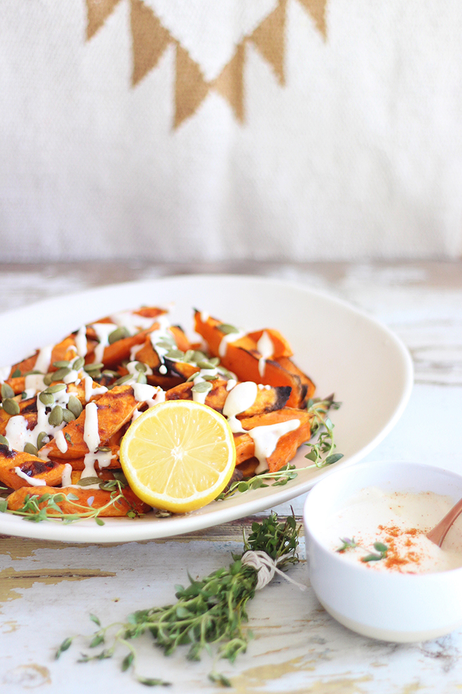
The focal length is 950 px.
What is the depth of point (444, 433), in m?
0.632
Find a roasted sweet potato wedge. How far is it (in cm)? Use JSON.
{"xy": [222, 393], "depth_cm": 55.4}
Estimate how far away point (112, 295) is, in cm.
74.3
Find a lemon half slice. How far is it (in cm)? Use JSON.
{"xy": [178, 455], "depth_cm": 49.9}
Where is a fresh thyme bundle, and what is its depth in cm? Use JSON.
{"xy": [202, 606], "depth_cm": 45.2}
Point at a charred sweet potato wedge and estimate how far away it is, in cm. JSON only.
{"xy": [83, 500], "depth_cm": 50.3}
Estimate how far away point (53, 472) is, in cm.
51.5
